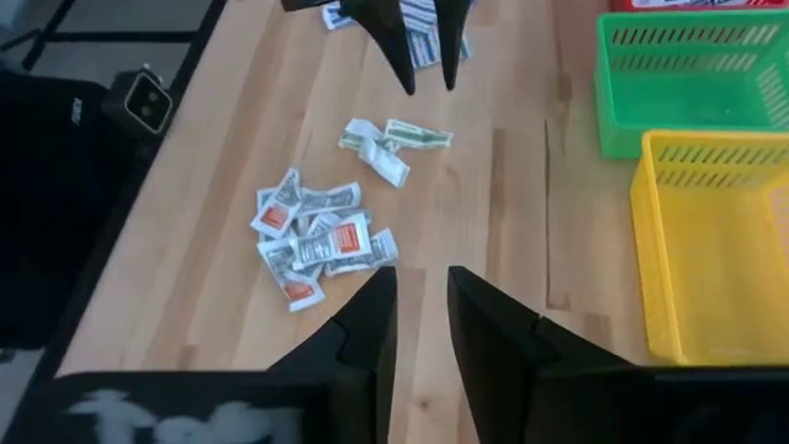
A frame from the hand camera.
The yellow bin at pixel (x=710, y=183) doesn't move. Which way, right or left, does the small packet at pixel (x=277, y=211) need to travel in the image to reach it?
right
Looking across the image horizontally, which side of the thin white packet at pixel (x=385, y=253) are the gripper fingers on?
right
